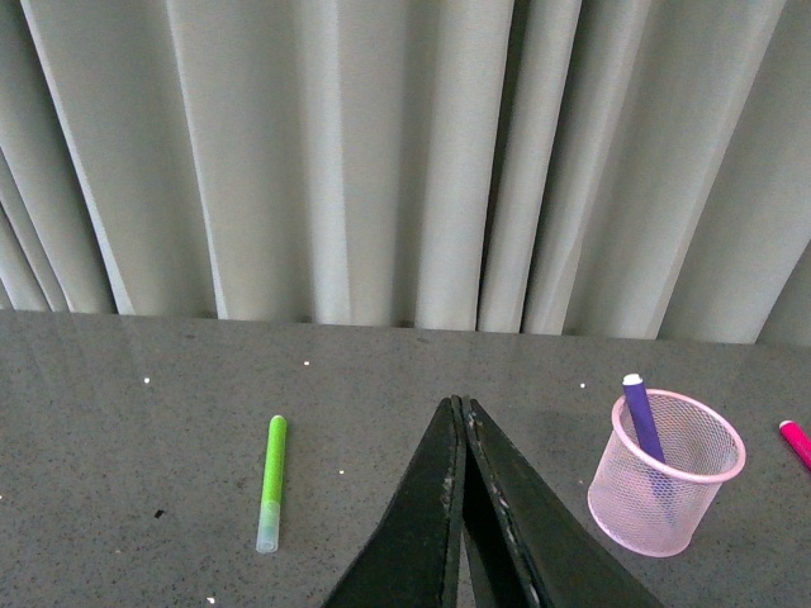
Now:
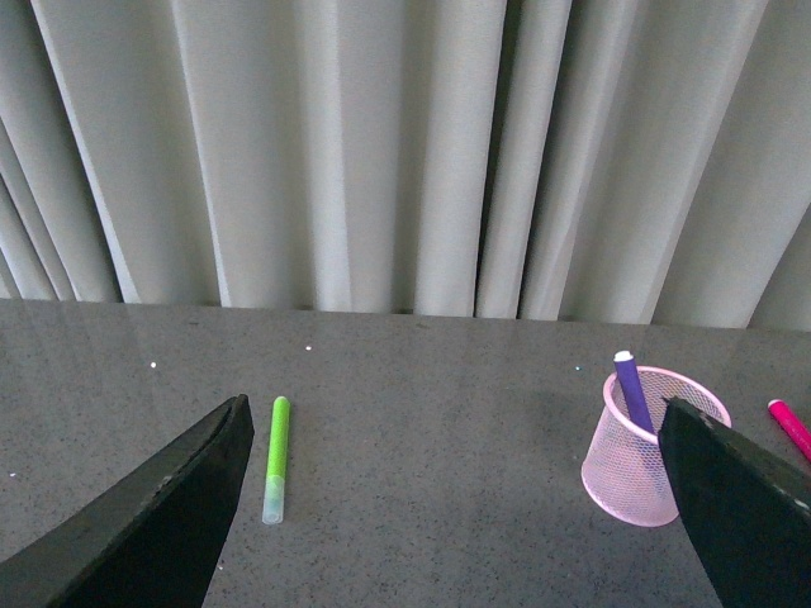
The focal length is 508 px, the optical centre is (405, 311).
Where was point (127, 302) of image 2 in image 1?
[121, 313]
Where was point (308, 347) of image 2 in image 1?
[306, 362]
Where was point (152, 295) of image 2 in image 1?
[147, 306]
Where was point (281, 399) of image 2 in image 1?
[278, 418]
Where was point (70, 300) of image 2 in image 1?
[63, 312]
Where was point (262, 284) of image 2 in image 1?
[260, 296]
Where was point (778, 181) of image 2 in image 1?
[790, 195]
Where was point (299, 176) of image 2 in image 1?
[298, 186]
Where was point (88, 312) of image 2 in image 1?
[81, 324]
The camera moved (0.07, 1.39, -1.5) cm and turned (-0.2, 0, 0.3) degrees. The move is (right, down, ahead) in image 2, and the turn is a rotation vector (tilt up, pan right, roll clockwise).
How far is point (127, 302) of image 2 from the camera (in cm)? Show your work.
Same point in image 1: (121, 313)
Lens distortion: small
With the camera's turn undone = (121, 313) rotated by (0.2, 0, -0.3) degrees = (121, 313)
Parallax in y = 313 − 302 = 11 px
Pixels from centre = 313 − 311 = 2 px
Depth = (focal length × move down − pixels from centre × move ahead) ÷ parallax = (508 × 1.39 − 2 × (-1.5)) ÷ 11 = (706.12 − (-3)) ÷ 11 = 709.12 ÷ 11 = 64.5 cm
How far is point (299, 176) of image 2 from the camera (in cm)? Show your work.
Same point in image 1: (298, 186)
Lens distortion: small
With the camera's turn undone = (298, 186) rotated by (0.2, 0, -0.3) degrees = (297, 185)
Parallax in y = 185 − 176 = 9 px, too small to triangulate
Estimated depth ≈ 60.1 cm
